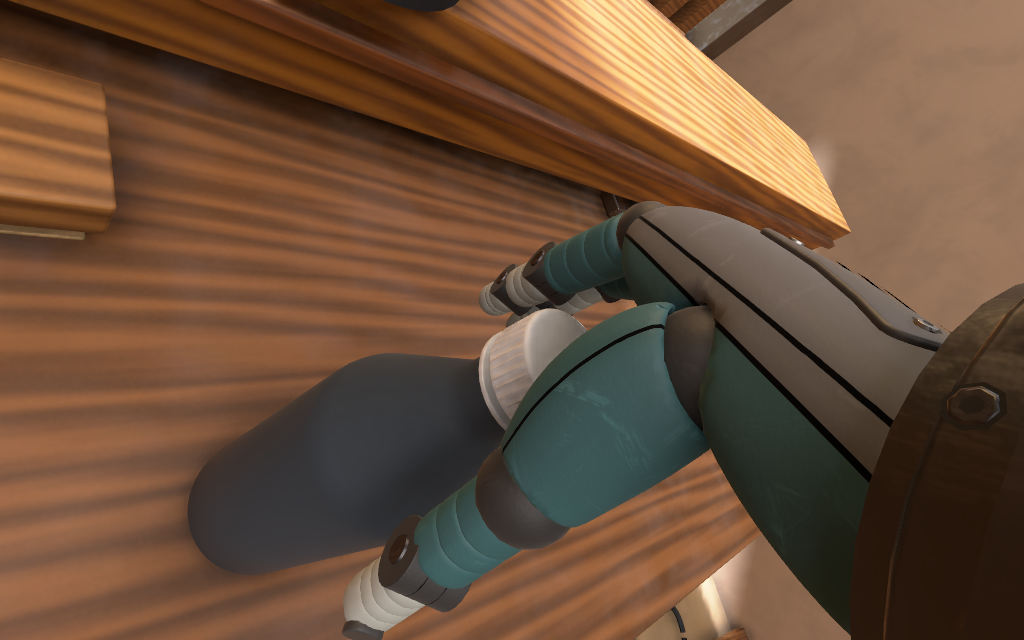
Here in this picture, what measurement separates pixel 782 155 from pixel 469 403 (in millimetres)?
845

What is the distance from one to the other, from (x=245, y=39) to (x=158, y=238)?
0.356 feet

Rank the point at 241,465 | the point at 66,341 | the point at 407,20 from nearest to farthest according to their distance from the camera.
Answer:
the point at 241,465 < the point at 66,341 < the point at 407,20

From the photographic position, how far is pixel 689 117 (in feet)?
1.760

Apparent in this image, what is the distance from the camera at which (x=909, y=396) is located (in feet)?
0.157

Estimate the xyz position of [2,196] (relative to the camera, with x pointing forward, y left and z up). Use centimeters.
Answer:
(18.7, 17.5, 4.2)

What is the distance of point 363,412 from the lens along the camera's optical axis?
0.140m

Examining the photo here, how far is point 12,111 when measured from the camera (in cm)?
19.7

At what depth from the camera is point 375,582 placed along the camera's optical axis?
0.109 meters

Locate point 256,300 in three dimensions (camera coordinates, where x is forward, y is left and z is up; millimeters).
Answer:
(269, 126, 10)

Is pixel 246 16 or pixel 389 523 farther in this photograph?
pixel 246 16

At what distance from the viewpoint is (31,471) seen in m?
0.188

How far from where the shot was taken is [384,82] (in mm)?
324

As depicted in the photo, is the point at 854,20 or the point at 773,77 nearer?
the point at 854,20

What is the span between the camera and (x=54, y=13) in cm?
23.3

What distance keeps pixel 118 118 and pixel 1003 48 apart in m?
1.960

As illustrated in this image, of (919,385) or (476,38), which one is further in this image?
(476,38)

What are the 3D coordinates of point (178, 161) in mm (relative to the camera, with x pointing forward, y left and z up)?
(269, 165, 78)

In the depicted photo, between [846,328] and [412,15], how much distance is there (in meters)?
0.289

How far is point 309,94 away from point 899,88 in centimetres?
183.2

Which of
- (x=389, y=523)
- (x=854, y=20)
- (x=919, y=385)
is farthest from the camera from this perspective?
(x=854, y=20)

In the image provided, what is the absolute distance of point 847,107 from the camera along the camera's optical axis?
1.651m

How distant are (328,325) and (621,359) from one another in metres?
0.242
